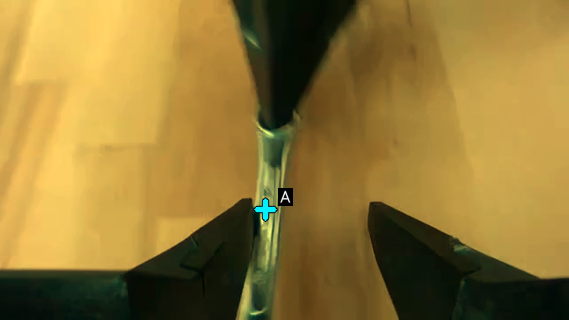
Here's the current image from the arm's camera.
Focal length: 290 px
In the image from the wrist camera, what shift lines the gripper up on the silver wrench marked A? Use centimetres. 1.8 centimetres left and 0.1 centimetres up.
